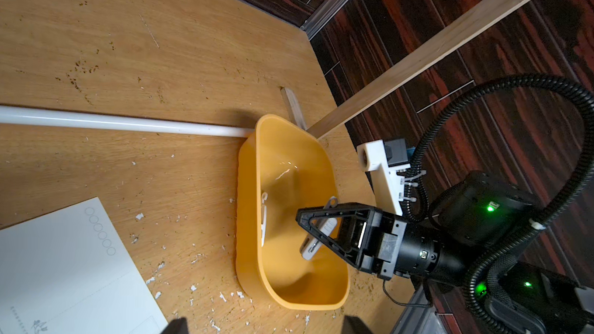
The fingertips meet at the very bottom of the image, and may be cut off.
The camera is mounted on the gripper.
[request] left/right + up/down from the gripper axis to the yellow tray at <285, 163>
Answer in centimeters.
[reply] Right: 4.3 centimeters and down: 6.7 centimeters
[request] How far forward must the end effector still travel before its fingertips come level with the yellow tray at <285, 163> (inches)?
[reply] Approx. 13.4 inches
